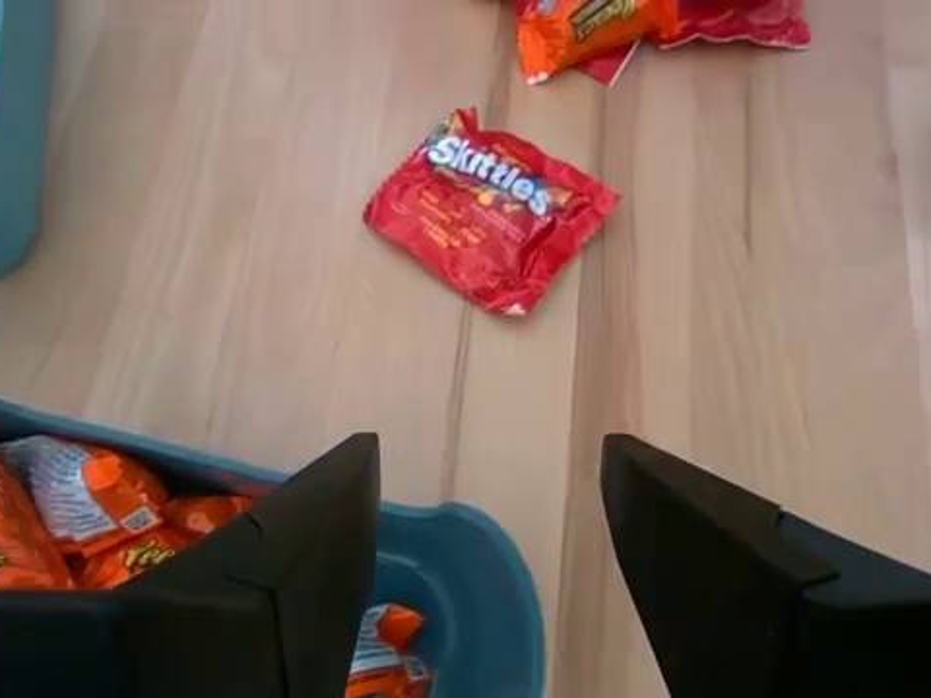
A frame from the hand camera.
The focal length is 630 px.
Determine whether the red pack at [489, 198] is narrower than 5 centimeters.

no

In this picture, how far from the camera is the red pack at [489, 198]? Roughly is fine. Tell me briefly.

Around 26 centimeters.

